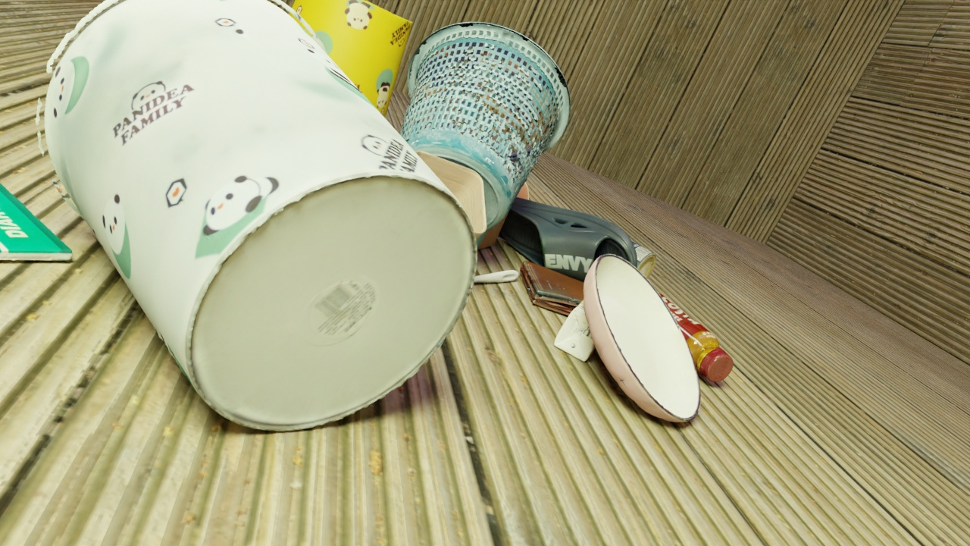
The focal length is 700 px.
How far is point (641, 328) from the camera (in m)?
0.719
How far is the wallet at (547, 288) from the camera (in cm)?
94.1
